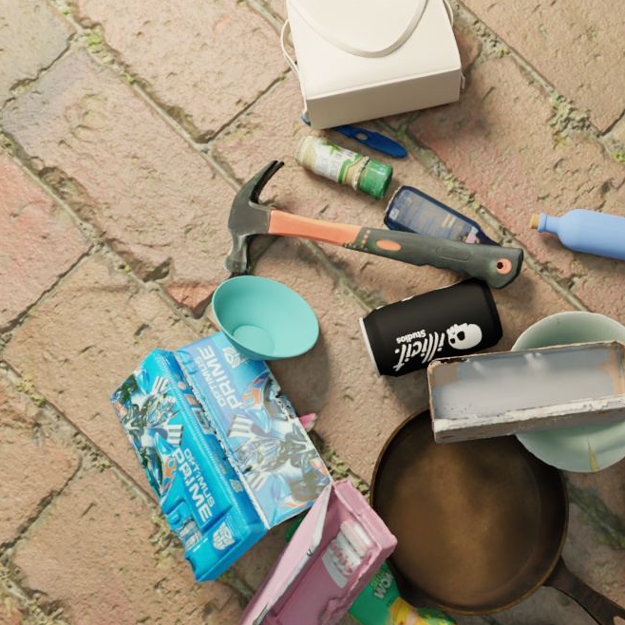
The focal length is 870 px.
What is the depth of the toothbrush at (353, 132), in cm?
101.2
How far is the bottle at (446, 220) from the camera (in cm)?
98.8
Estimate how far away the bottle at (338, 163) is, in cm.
99.8
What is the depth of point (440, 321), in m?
0.93
